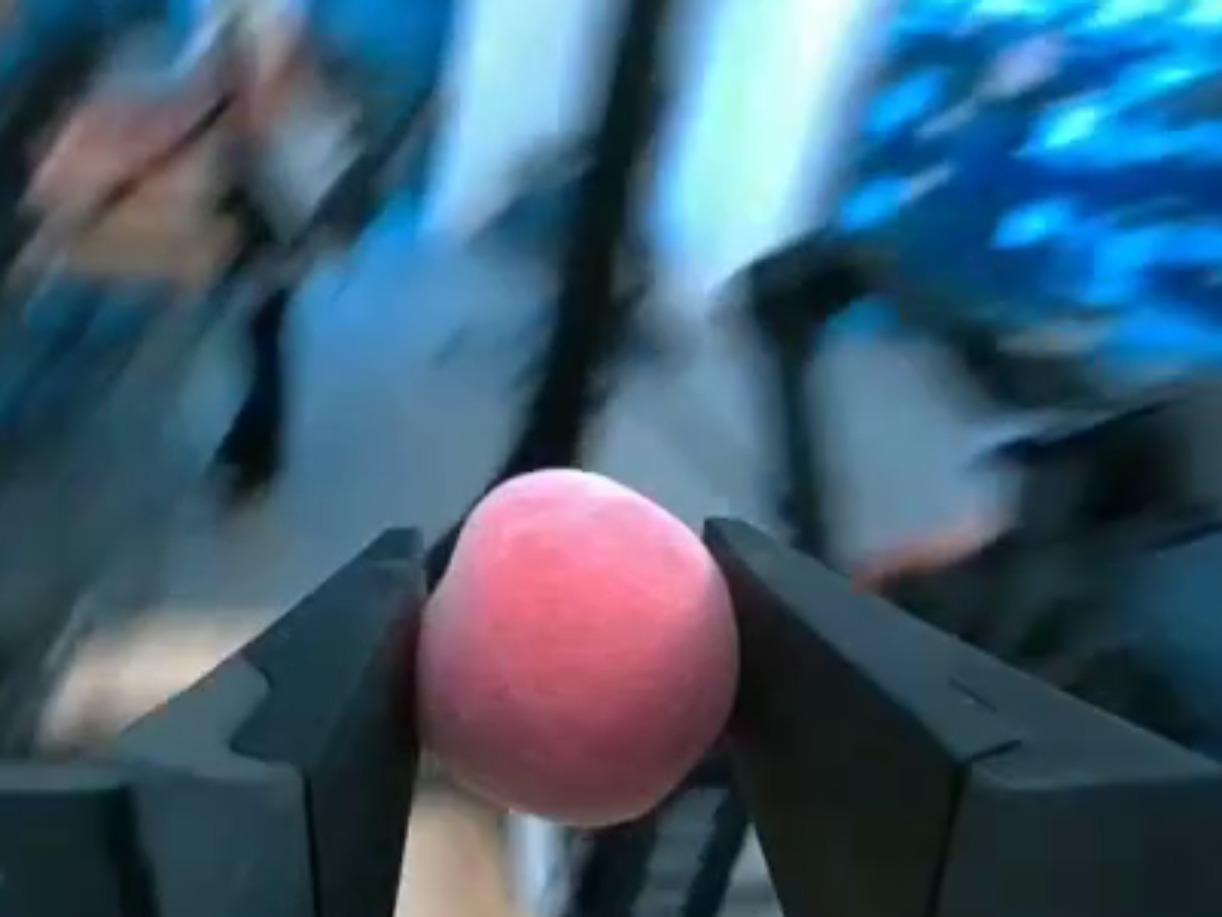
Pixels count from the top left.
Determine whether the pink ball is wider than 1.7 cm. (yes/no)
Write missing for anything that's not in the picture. yes
